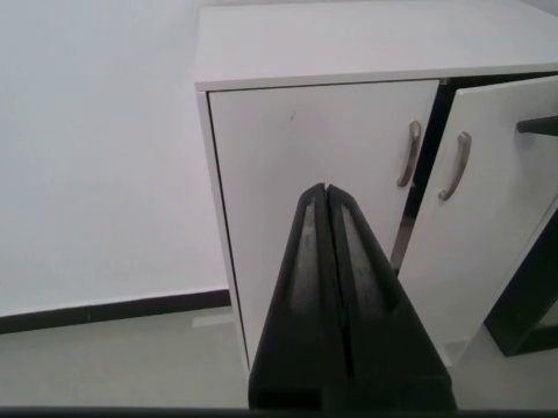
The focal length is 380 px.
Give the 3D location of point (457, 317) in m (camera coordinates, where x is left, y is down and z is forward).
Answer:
(-0.382, 0.232, 0.797)

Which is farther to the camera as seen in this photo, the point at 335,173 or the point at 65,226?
the point at 65,226

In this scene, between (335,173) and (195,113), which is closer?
(335,173)

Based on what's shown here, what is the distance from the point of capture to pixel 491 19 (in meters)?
0.533

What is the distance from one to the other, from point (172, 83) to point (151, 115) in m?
0.075

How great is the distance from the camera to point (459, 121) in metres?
0.449

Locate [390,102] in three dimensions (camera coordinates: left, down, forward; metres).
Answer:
(-0.122, -0.117, 0.417)

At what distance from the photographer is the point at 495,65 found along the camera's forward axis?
0.410 metres

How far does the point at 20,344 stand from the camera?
1024 mm

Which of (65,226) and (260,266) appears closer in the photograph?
(260,266)

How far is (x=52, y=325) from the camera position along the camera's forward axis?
41.03 inches

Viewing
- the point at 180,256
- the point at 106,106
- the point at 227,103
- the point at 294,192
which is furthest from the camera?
the point at 180,256

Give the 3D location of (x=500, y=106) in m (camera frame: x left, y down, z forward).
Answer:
(-0.265, -0.123, 0.446)

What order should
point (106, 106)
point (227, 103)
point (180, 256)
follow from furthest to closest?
point (180, 256) > point (106, 106) > point (227, 103)

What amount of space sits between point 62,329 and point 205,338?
0.388m

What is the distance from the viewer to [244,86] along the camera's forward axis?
0.374 metres

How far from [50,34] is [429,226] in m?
0.649

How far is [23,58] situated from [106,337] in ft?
2.343

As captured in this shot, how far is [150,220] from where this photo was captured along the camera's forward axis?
863 mm

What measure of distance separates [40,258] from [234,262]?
0.605m

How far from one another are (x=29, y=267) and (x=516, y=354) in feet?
4.148

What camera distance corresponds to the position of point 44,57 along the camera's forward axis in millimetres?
622

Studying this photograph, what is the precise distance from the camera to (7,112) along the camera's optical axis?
2.197 feet
